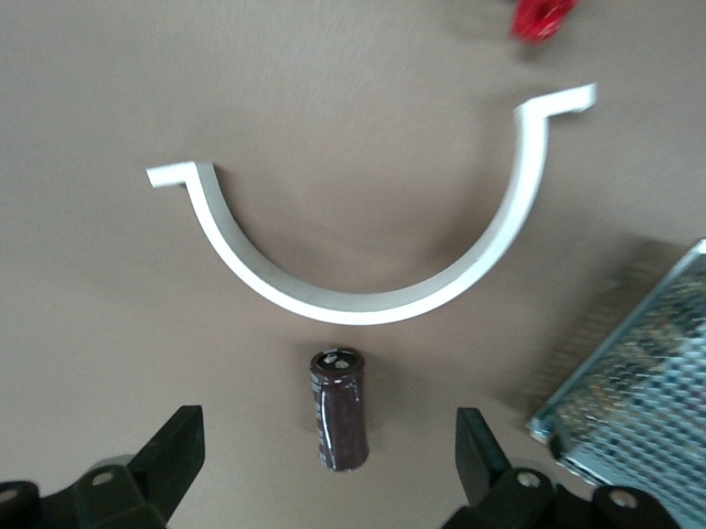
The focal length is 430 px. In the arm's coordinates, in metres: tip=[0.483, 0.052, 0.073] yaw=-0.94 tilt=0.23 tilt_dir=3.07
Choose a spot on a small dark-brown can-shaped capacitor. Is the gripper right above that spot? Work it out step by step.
Small dark-brown can-shaped capacitor: pixel (337, 368)
Spot straight below the gripper: (359, 343)
Error right in the picture ≈ -0.010 m
Error up in the picture ≈ -0.007 m
Picture right, in the arm's axes = (cos(yaw), sin(yaw)) = (cos(-0.94), sin(-0.94)) = (0.590, -0.808)
Picture up, in the arm's axes = (-sin(yaw), cos(yaw)) = (0.808, 0.590)
Move = error right × picture right + error up × picture up = -0.010 × (0.590, -0.808) + (-0.007) × (0.808, 0.590) = (-0.012, 0.004) m
Target = tip + move = (0.483, 0.052) + (-0.012, 0.004) = (0.471, 0.056) m
Distance to move = √((-0.012)² + 0.004²) = 0.013 m
Lined up (within 0.02 m)? 0.013 < 0.02, so yes
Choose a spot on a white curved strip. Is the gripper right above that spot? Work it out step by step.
White curved strip: pixel (302, 298)
Spot straight below the gripper: (359, 343)
Error right in the picture ≈ -0.024 m
Error up in the picture ≈ 0.035 m
Picture right, in the arm's axes = (cos(yaw), sin(yaw)) = (cos(-0.94), sin(-0.94)) = (0.590, -0.808)
Picture up, in the arm's axes = (-sin(yaw), cos(yaw)) = (0.808, 0.590)
Move = error right × picture right + error up × picture up = -0.024 × (0.590, -0.808) + 0.035 × (0.808, 0.590) = (0.014, 0.040) m
Target = tip + move = (0.483, 0.052) + (0.014, 0.040) = (0.497, 0.092) m
Distance to move = √(0.014² + 0.040²) = 0.042 m
Lined up (within 0.02 m)? 0.042 ≥ 0.02, so no
